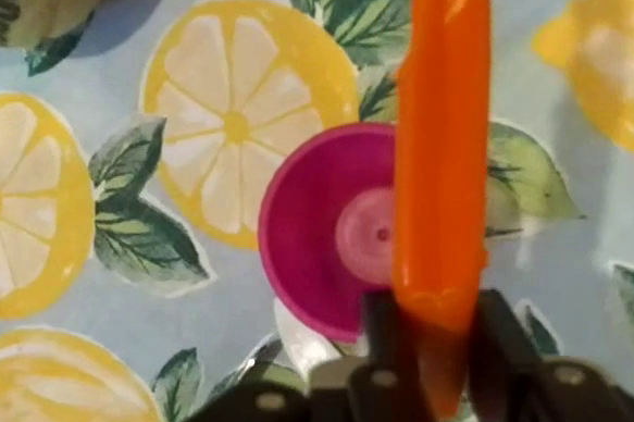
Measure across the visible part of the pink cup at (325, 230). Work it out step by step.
Actual size ≈ 5.6 cm
Endpoints: (321, 336), (329, 129)
Apparent size = √((329 - 321)² + (336 - 129)²) = 207 px
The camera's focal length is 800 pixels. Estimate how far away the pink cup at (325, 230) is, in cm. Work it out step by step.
Distance from the camera = focal length · actual size / apparent size = 800 · 5.6 / 207 = 21.6 cm
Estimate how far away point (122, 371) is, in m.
0.269
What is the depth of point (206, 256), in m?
0.261
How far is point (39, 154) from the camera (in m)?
0.278
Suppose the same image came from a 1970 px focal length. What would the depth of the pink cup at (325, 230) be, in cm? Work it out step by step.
Distance from the camera = focal length · actual size / apparent size = 1970 · 5.6 / 207 = 53.3 cm
